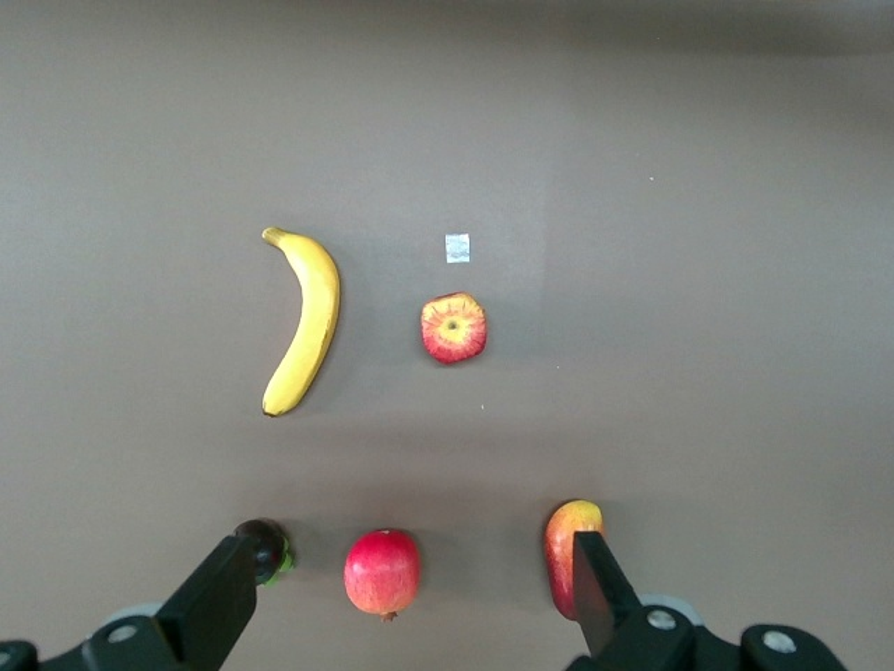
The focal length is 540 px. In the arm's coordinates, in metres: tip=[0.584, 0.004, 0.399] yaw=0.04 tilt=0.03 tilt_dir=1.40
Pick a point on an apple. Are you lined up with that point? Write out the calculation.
Apple: pixel (454, 320)
Going straight down, the gripper lands at: (439, 379)
Gap right in the image ≈ 0.017 m
Gap up in the image ≈ 0.062 m
Image right, in the arm's axes = (cos(yaw), sin(yaw)) = (cos(0.04), sin(0.04)) = (0.999, 0.040)
Image up, in the arm's axes = (-sin(yaw), cos(yaw)) = (-0.040, 0.999)
Move = gap right · image right + gap up · image up = 0.017 · (0.999, 0.040) + 0.062 · (-0.040, 0.999) = (0.015, 0.063) m
Target = tip + move = (0.584, 0.004) + (0.015, 0.063) = (0.599, 0.067) m
Distance to move = √(0.015² + 0.063²) = 0.065 m
Lined up (within 0.02 m)? 0.065 ≥ 0.02, so no
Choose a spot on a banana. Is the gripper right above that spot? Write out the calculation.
Banana: pixel (314, 269)
Going straight down, the gripper lands at: (439, 379)
Gap right in the image ≈ -0.119 m
Gap up in the image ≈ 0.117 m
Image right, in the arm's axes = (cos(yaw), sin(yaw)) = (cos(0.04), sin(0.04)) = (0.999, 0.040)
Image up, in the arm's axes = (-sin(yaw), cos(yaw)) = (-0.040, 0.999)
Move = gap right · image right + gap up · image up = -0.119 · (0.999, 0.040) + 0.117 · (-0.040, 0.999) = (-0.124, 0.112) m
Target = tip + move = (0.584, 0.004) + (-0.124, 0.112) = (0.460, 0.116) m
Distance to move = √((-0.124)² + 0.112²) = 0.167 m
Lined up (within 0.02 m)? 0.167 ≥ 0.02, so no
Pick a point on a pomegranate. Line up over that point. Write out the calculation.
Pomegranate: pixel (383, 569)
Going straight down, the gripper lands at: (439, 379)
Gap right in the image ≈ -0.057 m
Gap up in the image ≈ -0.172 m
Image right, in the arm's axes = (cos(yaw), sin(yaw)) = (cos(0.04), sin(0.04)) = (0.999, 0.040)
Image up, in the arm's axes = (-sin(yaw), cos(yaw)) = (-0.040, 0.999)
Move = gap right · image right + gap up · image up = -0.057 · (0.999, 0.040) + (-0.172) · (-0.040, 0.999) = (-0.050, -0.174) m
Target = tip + move = (0.584, 0.004) + (-0.050, -0.174) = (0.534, -0.170) m
Distance to move = √((-0.050)² + (-0.174)²) = 0.181 m
Lined up before moving (within 0.02 m)? 0.181 ≥ 0.02, so no
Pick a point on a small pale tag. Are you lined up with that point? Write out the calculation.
Small pale tag: pixel (457, 241)
Going straight down, the gripper lands at: (439, 379)
Gap right in the image ≈ 0.023 m
Gap up in the image ≈ 0.144 m
Image right, in the arm's axes = (cos(yaw), sin(yaw)) = (cos(0.04), sin(0.04)) = (0.999, 0.040)
Image up, in the arm's axes = (-sin(yaw), cos(yaw)) = (-0.040, 0.999)
Move = gap right · image right + gap up · image up = 0.023 · (0.999, 0.040) + 0.144 · (-0.040, 0.999) = (0.017, 0.145) m
Target = tip + move = (0.584, 0.004) + (0.017, 0.145) = (0.601, 0.149) m
Distance to move = √(0.017² + 0.145²) = 0.146 m
Lined up (within 0.02 m)? 0.146 ≥ 0.02, so no
